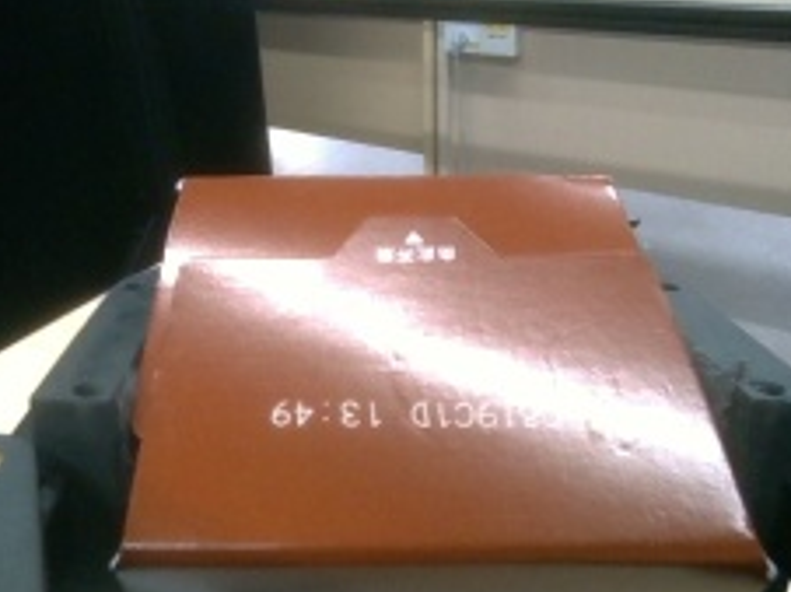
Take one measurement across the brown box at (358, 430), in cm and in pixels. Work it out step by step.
Actual size ≈ 5.4 cm
Endpoints: (138, 430), (712, 430)
Apparent size = 712 − 138 = 574 px
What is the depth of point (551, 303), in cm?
8.2
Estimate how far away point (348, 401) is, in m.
0.073
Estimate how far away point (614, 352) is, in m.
0.077
